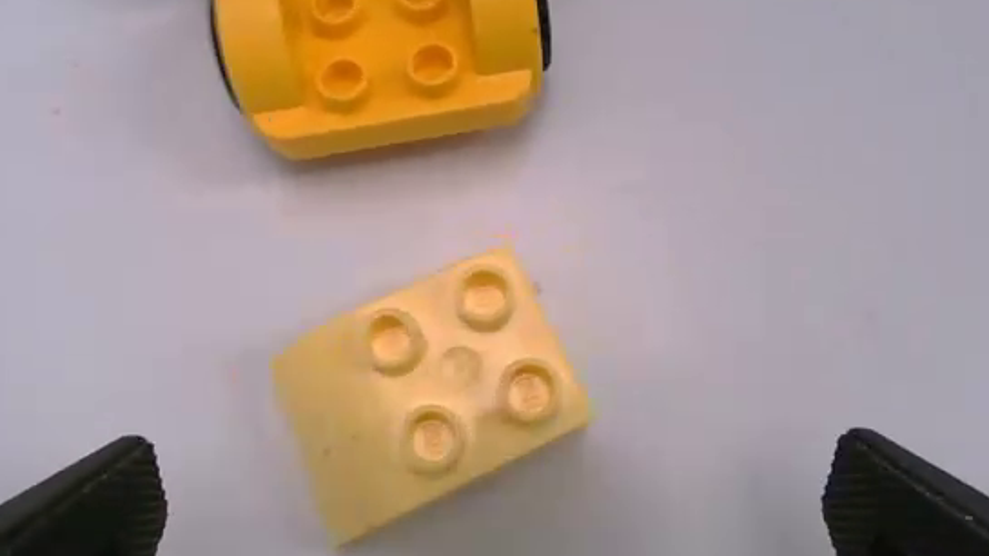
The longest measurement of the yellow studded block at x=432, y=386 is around 45 mm.
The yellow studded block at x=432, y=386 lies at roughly 112 mm from the camera.
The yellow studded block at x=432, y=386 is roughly 31 mm across.
